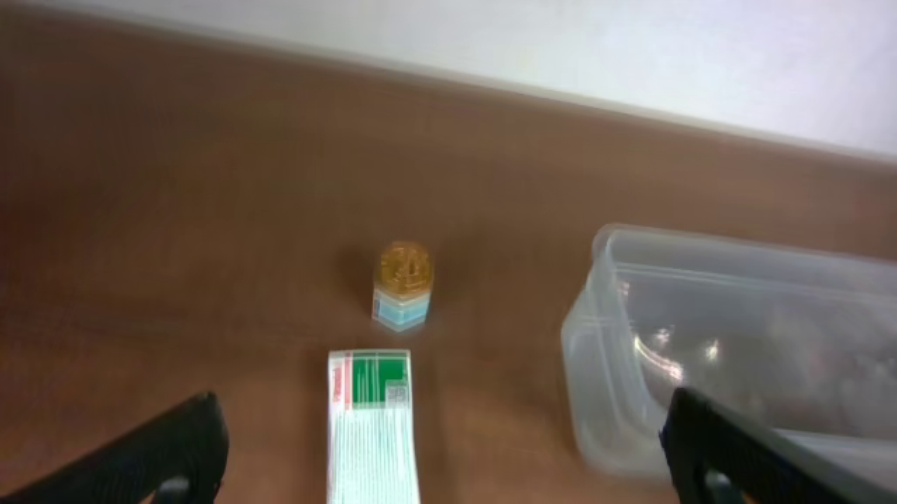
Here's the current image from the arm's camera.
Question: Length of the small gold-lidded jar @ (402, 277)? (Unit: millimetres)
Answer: 63

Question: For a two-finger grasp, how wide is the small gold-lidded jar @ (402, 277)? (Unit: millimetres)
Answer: 38

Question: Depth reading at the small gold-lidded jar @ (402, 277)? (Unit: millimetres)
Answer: 301

